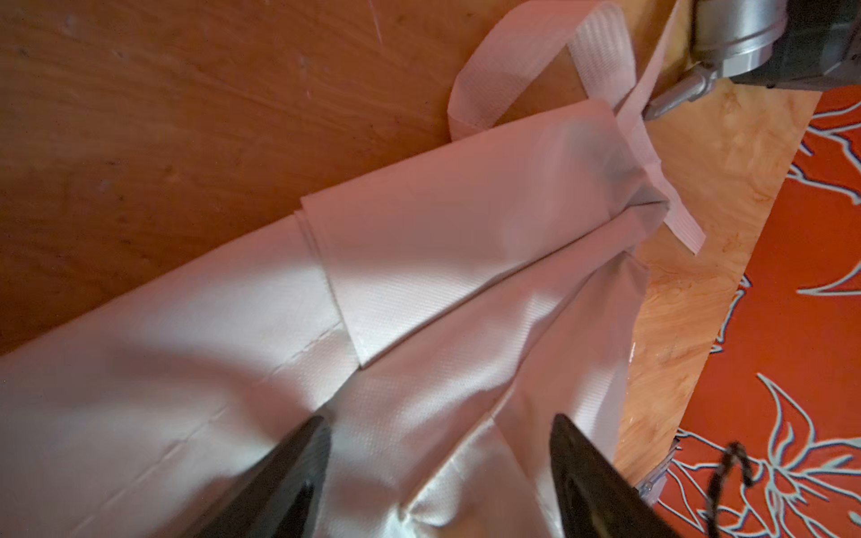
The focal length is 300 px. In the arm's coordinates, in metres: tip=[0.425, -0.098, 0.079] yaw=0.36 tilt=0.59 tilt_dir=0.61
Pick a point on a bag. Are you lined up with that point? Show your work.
Bag: at (432, 307)
Spot straight below the gripper: (413, 404)
Gap right in the picture ~ 0.012 m
Gap up in the picture ~ 0.027 m
Picture right, in the arm's axes = (cos(yaw), sin(yaw)) = (cos(0.36), sin(0.36)) = (0.936, 0.352)
Picture up, in the arm's axes = (-sin(yaw), cos(yaw)) = (-0.352, 0.936)
Move = gap right * picture right + gap up * picture up = 0.012 * (0.936, 0.352) + 0.027 * (-0.352, 0.936) = (0.002, 0.029) m
Goal = tip + move = (0.425, -0.098) + (0.002, 0.029) = (0.427, -0.069) m
Distance to move = sqrt(0.002**2 + 0.029**2) = 0.029 m
Lined up (within 0.02 m)? 0.029 >= 0.02, so no
